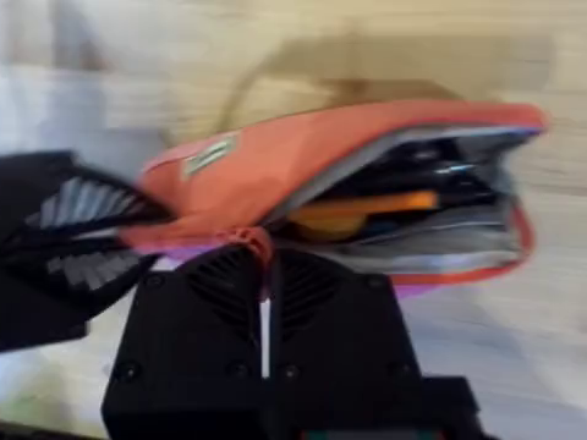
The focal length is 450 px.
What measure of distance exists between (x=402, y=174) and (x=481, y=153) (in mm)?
42

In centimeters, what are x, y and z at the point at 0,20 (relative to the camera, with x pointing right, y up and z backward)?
(-19.3, 13.2, -27.9)

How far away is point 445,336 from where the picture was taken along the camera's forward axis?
32.0 centimetres

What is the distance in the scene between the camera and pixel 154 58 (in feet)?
0.921

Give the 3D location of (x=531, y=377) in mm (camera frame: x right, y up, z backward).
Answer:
(165, -109, -325)

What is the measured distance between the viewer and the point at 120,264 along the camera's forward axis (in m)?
0.218

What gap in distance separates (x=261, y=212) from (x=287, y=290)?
0.225 ft

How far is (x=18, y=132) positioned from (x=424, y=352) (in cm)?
32.3

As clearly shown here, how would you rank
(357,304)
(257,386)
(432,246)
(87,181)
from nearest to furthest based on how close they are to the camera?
1. (257,386)
2. (357,304)
3. (87,181)
4. (432,246)

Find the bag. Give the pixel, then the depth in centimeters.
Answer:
(268, 154), 21.8 centimeters

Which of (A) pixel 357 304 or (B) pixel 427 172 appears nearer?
(A) pixel 357 304

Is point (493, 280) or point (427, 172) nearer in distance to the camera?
point (427, 172)

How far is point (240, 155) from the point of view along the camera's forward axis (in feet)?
0.749

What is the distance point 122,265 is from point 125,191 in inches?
1.47

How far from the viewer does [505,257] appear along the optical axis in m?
0.237

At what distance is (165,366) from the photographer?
109 mm

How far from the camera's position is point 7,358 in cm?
34.3

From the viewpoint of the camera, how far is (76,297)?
0.202m
